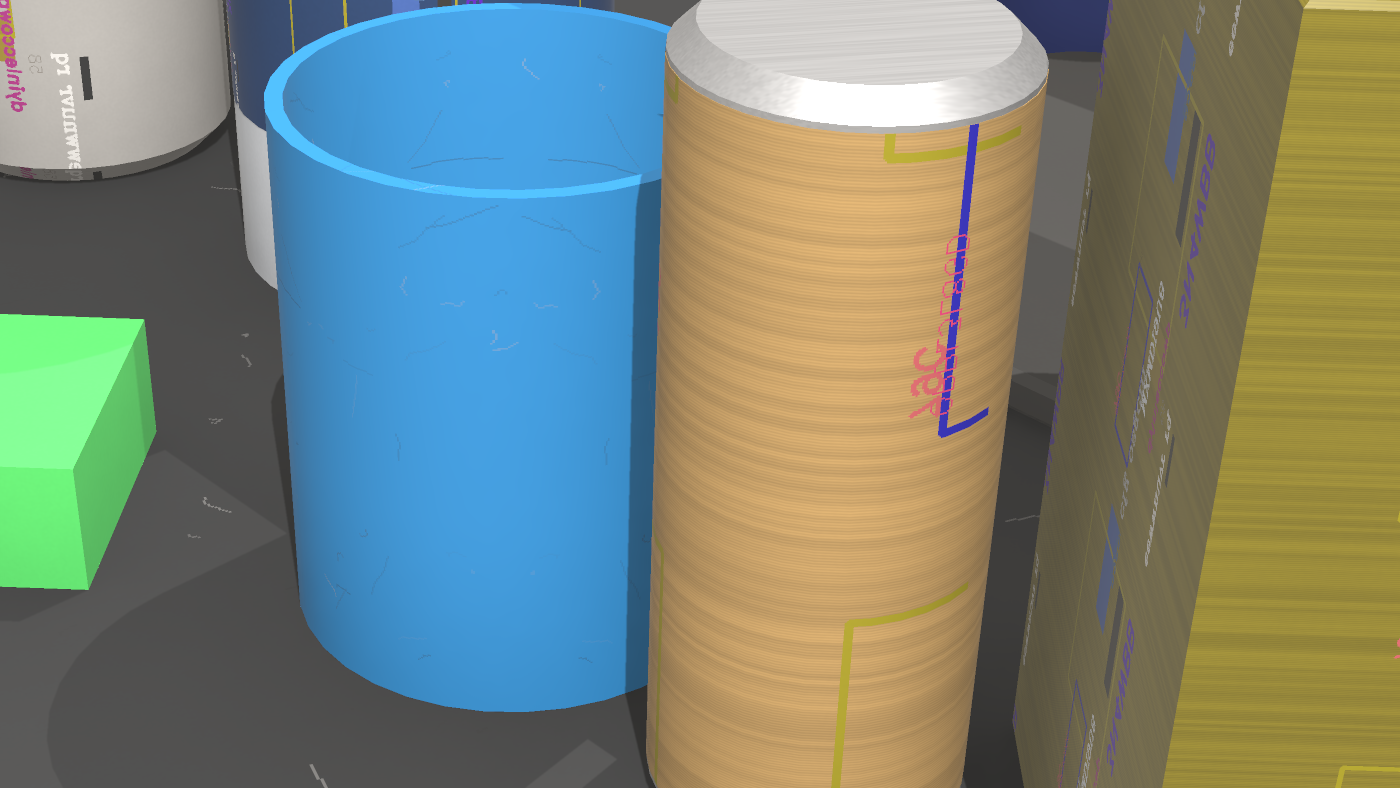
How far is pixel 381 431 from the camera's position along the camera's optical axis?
363 millimetres

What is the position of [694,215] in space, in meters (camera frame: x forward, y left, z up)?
(0.305, 0.001, 0.024)

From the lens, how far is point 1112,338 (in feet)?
1.015

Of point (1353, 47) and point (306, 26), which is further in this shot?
point (306, 26)

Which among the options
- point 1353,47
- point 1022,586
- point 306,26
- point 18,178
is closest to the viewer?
point 1353,47

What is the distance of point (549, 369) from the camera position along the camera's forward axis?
35.2 cm

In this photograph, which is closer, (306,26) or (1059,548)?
(1059,548)

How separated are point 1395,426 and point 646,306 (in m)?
0.141

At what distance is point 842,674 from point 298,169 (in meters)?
0.116

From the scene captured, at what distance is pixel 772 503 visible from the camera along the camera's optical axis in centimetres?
31.8

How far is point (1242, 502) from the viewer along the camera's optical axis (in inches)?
9.77

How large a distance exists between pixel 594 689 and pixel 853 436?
99 millimetres

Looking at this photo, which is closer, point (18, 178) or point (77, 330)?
point (77, 330)

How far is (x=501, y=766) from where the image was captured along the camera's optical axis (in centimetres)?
37.4

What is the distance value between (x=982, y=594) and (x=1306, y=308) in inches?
4.68

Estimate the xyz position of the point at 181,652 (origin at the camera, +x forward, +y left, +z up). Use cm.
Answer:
(39.8, 9.3, -4.6)

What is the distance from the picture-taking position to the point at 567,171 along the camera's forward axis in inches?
16.51

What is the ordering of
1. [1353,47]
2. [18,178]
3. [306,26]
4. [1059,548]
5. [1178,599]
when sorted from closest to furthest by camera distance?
[1353,47]
[1178,599]
[1059,548]
[306,26]
[18,178]

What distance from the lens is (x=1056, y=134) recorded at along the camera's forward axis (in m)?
0.582

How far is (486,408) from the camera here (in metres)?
0.355

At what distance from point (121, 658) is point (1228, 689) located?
213mm

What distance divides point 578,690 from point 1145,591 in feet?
0.436

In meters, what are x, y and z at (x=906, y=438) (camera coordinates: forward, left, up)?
(0.312, -0.029, -0.006)
